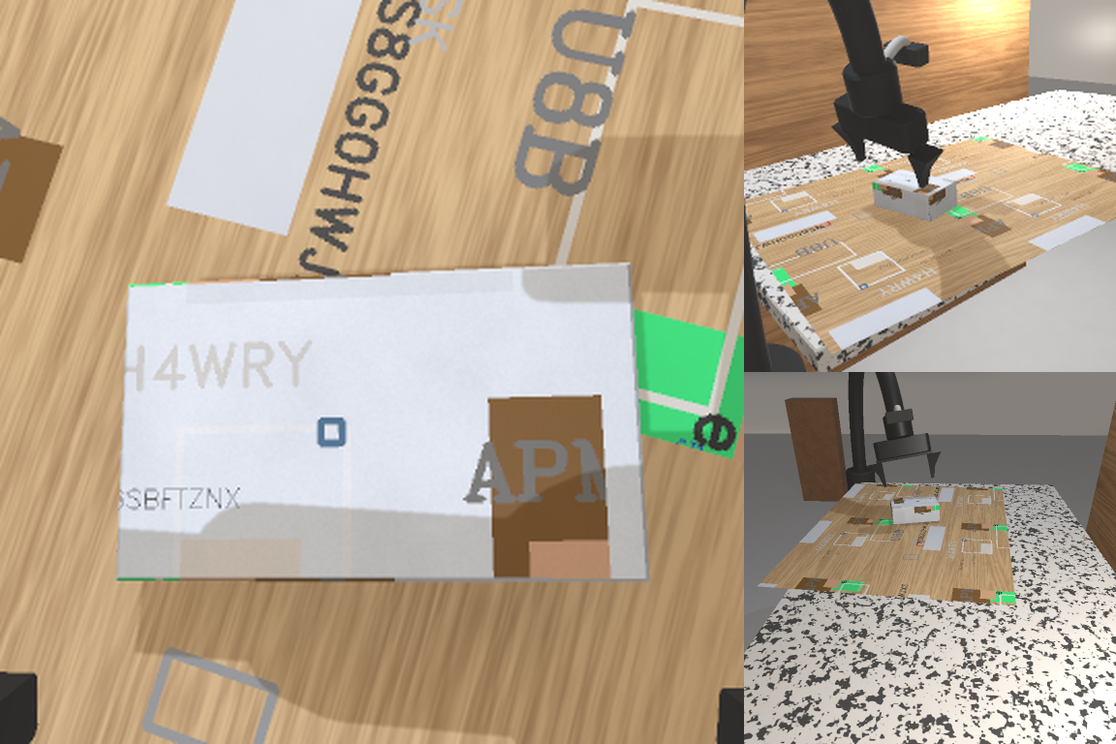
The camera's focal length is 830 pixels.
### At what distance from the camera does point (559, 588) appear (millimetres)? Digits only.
200

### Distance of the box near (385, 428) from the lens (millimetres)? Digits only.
172

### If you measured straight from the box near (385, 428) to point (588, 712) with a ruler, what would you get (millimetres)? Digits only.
86

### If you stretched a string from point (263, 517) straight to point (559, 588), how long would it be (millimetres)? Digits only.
76

